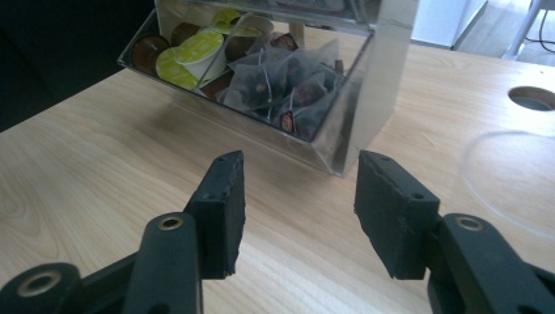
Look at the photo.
<question>Need the closer of the spot at (363, 88) and the spot at (313, 168) to the camera.
1) the spot at (313, 168) 2) the spot at (363, 88)</question>
<answer>2</answer>
<question>What is the distance between the camera and the spot at (160, 28)?
1) 16.2 cm 2) 33.9 cm 3) 23.4 cm</question>
<answer>2</answer>
<question>The spot at (522, 94) further away than the spot at (62, 89)?
1) No 2) Yes</question>
<answer>1</answer>
<question>How far is the spot at (477, 107) from me, looking through this camera?
1) 31.7 cm 2) 15.1 cm</question>
<answer>1</answer>
<question>how far away is the spot at (59, 189) from the camera in this shot
1) 29.4 cm 2) 53.4 cm</question>
<answer>1</answer>
